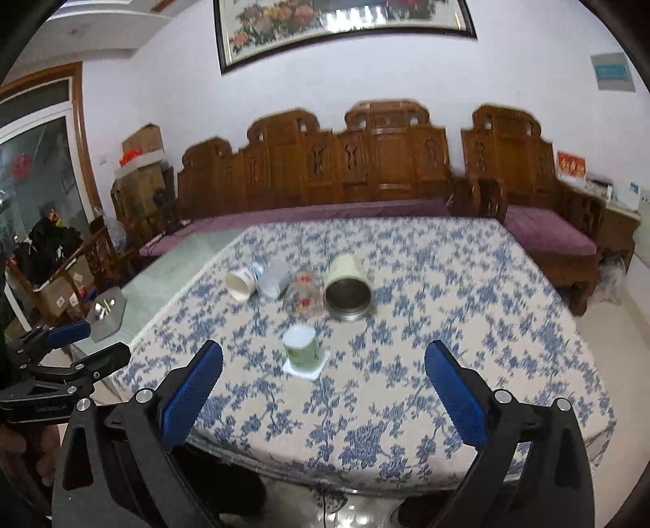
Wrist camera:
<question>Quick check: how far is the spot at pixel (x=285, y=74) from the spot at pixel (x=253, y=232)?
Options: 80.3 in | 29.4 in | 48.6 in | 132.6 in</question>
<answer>48.6 in</answer>
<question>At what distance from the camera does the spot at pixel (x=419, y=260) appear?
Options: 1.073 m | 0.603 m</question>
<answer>0.603 m</answer>
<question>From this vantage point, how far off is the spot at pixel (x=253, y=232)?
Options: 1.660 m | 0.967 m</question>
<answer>0.967 m</answer>
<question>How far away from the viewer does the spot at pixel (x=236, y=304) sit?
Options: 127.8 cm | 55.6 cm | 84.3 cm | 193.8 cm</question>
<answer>55.6 cm</answer>
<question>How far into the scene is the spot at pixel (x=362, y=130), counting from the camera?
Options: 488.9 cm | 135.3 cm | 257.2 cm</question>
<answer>135.3 cm</answer>
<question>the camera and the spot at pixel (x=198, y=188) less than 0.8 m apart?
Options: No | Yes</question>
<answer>No</answer>
